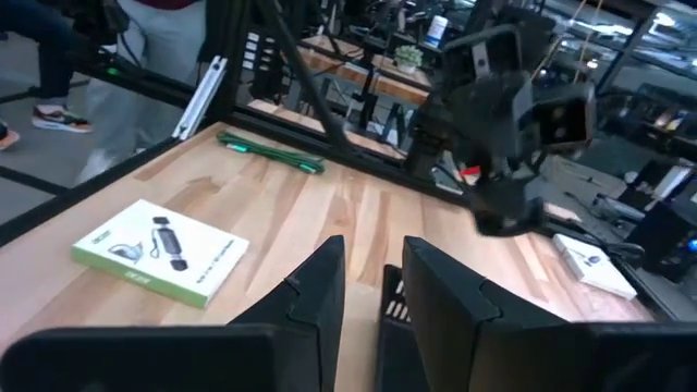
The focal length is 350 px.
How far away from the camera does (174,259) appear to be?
298 millimetres

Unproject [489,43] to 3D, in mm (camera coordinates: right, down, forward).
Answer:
(108, -113, 268)

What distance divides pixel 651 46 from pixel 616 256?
173.28 inches

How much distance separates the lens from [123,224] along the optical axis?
1.026 feet

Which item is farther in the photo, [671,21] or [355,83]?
[671,21]

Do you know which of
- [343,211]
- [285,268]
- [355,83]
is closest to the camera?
[285,268]

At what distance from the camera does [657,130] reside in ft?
11.316

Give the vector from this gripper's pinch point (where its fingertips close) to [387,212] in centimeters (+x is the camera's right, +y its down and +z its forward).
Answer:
(4.8, 1.1, 41.2)

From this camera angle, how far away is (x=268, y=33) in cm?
55.0

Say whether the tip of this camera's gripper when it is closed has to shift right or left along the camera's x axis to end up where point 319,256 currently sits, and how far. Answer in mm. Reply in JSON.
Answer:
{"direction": "left", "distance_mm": 17}

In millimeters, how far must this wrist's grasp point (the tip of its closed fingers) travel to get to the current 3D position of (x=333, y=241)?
17

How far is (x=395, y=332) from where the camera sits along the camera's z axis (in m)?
0.323

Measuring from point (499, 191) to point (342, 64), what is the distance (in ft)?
4.600

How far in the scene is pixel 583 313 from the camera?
45.6 centimetres

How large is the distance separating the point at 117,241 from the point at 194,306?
0.088 m

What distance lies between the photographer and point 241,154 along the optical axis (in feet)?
1.758

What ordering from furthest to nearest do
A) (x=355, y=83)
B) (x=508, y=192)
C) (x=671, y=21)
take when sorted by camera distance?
1. (x=671, y=21)
2. (x=355, y=83)
3. (x=508, y=192)

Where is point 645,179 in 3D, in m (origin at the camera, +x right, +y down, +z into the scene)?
(2.886, -0.129, 3.396)

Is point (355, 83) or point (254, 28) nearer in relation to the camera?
point (254, 28)

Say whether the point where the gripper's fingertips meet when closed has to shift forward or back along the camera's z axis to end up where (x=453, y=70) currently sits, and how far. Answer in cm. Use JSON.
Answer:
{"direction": "forward", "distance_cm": 17.6}

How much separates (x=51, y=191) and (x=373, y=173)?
1591 mm

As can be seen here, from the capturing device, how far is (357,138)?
726 mm

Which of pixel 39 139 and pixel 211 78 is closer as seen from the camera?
pixel 211 78

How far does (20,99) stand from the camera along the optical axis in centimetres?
207.4

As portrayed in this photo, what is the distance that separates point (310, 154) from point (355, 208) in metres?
0.158

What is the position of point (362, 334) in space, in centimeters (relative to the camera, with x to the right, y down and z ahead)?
(1.3, 12.6, 31.5)

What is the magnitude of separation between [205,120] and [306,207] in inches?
10.36
